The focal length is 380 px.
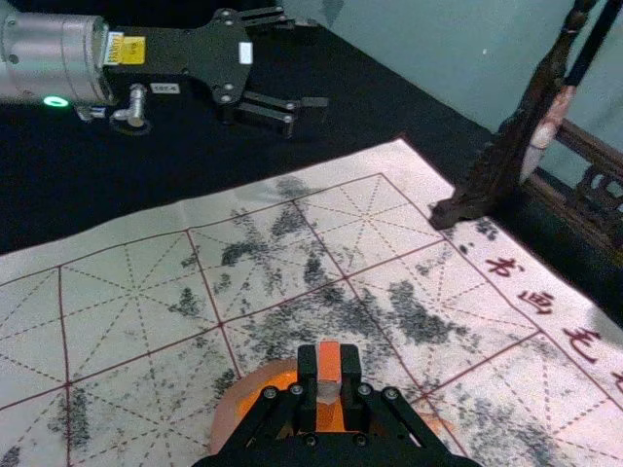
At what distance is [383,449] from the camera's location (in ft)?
0.322

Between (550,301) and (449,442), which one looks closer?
(449,442)

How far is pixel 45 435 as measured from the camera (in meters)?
0.215

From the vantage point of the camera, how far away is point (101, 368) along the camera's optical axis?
0.792ft

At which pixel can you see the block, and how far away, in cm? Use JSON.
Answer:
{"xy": [329, 361], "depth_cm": 14.8}

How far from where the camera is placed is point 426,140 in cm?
42.5

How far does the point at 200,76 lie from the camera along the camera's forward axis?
248 millimetres

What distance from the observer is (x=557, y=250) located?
12.30 inches

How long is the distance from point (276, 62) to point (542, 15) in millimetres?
343

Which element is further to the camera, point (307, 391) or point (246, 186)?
point (246, 186)

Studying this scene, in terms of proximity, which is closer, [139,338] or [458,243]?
[139,338]

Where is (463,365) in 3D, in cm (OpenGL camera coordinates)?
(9.9, -8.5, -24.5)

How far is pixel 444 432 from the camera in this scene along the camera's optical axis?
218 millimetres

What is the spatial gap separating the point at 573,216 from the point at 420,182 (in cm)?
14.2

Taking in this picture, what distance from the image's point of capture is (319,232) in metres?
0.327

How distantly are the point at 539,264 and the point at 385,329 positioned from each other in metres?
0.143

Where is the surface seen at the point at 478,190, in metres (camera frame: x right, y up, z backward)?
(0.139, 0.036, -0.314)

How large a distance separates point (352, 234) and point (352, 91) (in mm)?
262
